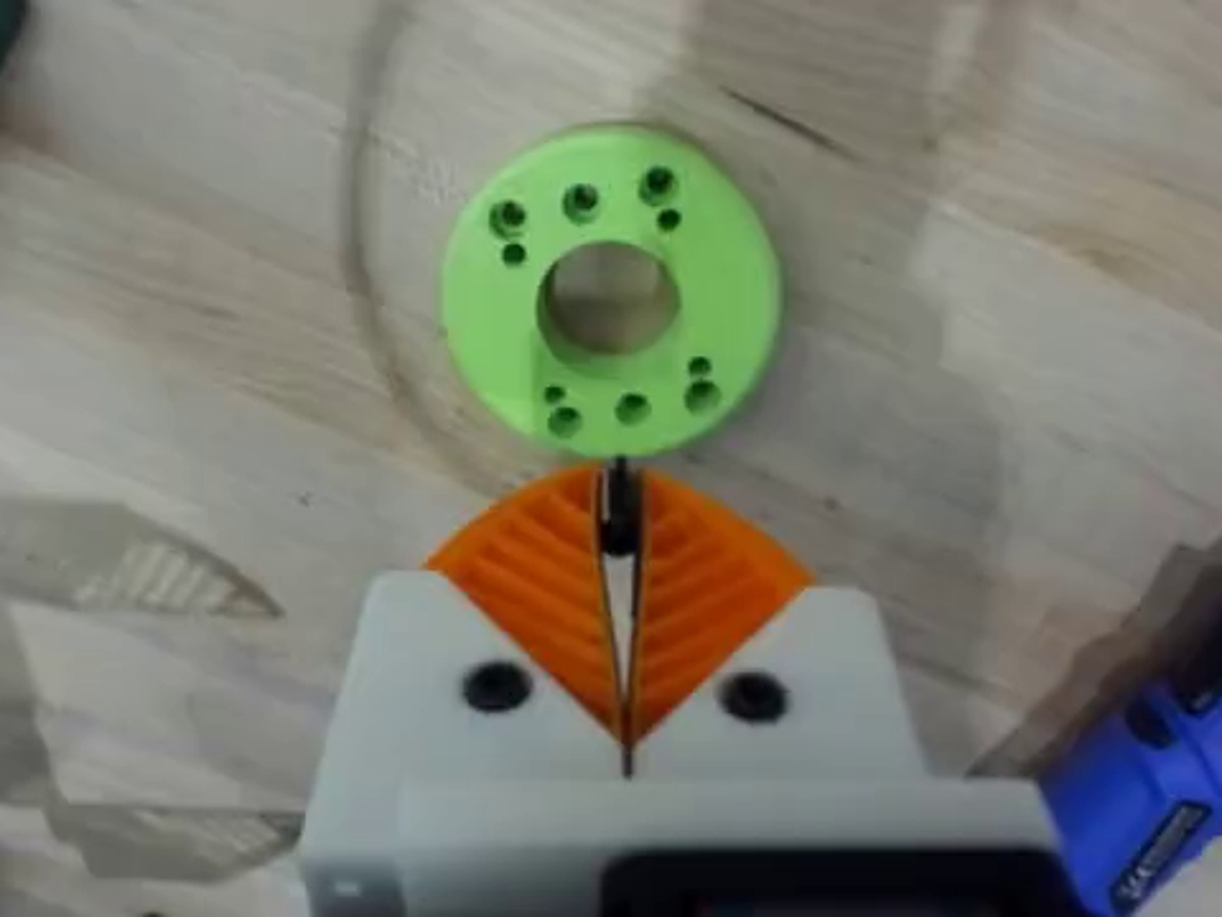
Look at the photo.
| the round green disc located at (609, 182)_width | 8.5cm. |
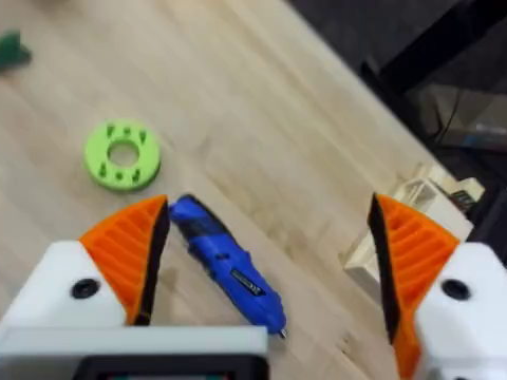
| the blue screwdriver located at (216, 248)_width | 5.1cm. |
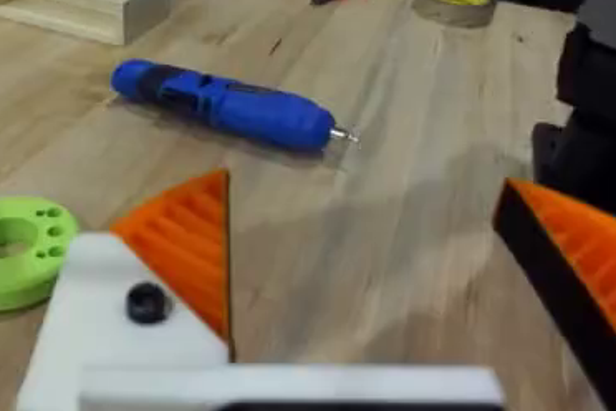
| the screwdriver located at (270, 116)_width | 4.2cm. |
